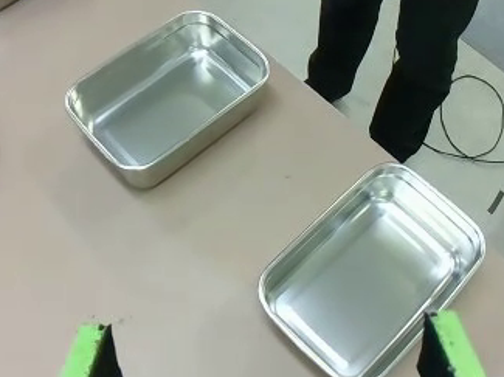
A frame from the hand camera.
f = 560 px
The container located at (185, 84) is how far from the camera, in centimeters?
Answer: Around 60.2 cm.
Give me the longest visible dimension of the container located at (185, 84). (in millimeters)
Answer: Around 189 mm.
